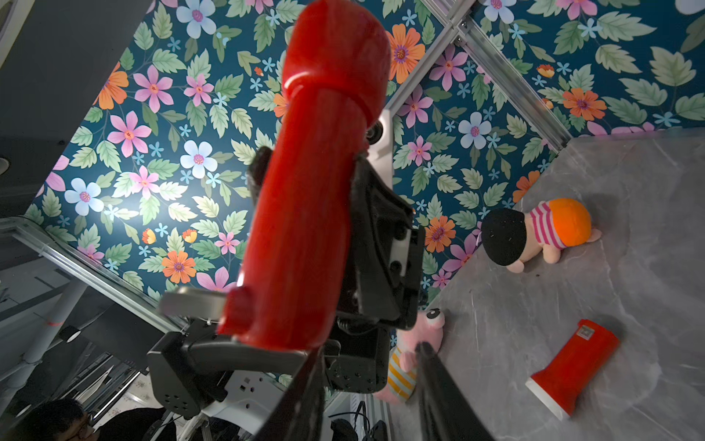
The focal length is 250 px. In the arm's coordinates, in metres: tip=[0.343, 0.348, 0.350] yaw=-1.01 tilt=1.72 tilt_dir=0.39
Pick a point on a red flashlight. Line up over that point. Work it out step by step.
Red flashlight: at (559, 383)
Spot straight below the gripper: (365, 355)
Offset right in the picture ≈ 0.022 m
Offset up in the picture ≈ 0.165 m, ignoring height (the point only appears below the landing spot because of the viewpoint)
Picture right, in the arm's axes = (cos(yaw), sin(yaw)) = (cos(-1.01), sin(-1.01)) = (0.532, -0.847)
Picture up, in the arm's axes = (-sin(yaw), cos(yaw)) = (0.847, 0.532)
Move = offset right × picture right + offset up × picture up = 0.022 × (0.532, -0.847) + 0.165 × (0.847, 0.532) = (0.151, 0.069) m
Goal = tip + move = (0.343, 0.348) + (0.151, 0.069) = (0.494, 0.417) m
Distance to move = √(0.151² + 0.069²) = 0.166 m
Lined up to begin with (within 0.02 m)? 0.166 ≥ 0.02, so no
